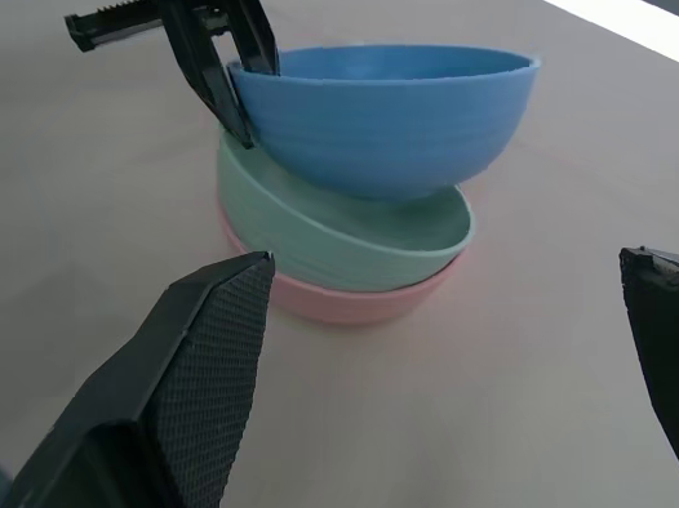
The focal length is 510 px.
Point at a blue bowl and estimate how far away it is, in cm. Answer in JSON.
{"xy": [380, 121], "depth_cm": 19.1}
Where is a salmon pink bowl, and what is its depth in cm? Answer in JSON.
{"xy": [329, 303], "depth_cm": 22.6}
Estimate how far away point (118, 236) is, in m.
0.28
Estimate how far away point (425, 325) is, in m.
0.28
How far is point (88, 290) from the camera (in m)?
0.25
